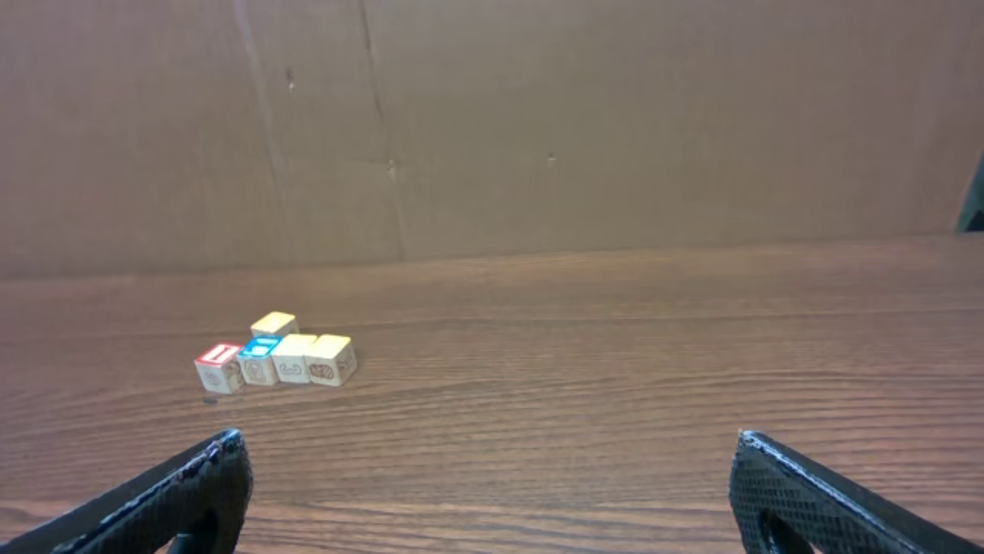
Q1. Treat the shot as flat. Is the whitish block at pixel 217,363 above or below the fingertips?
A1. above

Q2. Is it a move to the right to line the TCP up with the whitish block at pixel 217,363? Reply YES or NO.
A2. NO

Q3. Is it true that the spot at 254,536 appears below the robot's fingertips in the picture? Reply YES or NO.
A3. YES

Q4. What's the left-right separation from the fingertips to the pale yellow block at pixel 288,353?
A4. 17.0 cm to the left

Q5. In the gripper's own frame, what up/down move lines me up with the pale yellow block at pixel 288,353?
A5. 16.3 cm down

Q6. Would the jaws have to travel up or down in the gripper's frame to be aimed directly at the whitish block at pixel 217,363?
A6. down

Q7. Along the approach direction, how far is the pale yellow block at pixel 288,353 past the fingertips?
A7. around 28.1 cm

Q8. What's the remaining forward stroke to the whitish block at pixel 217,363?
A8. around 27.2 cm

